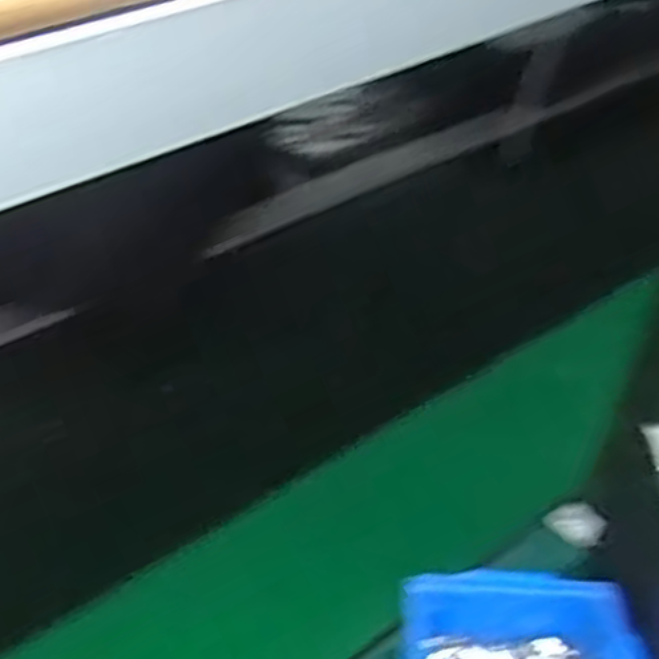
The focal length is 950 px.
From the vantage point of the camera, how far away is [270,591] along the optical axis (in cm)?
69.5

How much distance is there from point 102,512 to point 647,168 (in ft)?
1.81

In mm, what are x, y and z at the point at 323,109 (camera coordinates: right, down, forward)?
(-10, -287, 1254)

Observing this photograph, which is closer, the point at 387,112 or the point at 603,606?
the point at 603,606

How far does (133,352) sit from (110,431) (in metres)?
0.08

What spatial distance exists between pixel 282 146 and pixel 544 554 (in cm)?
70.7

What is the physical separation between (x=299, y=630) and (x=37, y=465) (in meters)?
0.32

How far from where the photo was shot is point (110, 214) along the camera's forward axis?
0.82 meters

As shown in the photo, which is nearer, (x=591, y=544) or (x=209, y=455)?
(x=591, y=544)

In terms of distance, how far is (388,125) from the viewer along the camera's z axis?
1211 millimetres

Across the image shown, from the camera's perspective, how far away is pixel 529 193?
82.4 cm

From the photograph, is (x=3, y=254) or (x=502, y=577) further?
(x=3, y=254)

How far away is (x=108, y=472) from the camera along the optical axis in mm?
872

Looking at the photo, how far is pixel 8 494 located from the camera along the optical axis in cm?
85.7

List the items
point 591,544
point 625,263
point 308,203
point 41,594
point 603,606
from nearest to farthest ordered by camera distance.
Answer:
point 603,606
point 591,544
point 625,263
point 41,594
point 308,203

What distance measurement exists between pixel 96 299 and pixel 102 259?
37 millimetres

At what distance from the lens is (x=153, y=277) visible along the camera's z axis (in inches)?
33.42

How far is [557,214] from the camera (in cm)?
80.2

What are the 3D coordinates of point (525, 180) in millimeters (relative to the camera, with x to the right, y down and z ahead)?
(163, -125, 818)

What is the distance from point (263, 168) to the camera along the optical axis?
4.171ft

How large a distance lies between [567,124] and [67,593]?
0.60 m

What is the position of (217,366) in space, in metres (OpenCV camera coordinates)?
(-0.105, 0.034, 0.875)

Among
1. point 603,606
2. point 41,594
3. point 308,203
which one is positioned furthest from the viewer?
point 308,203
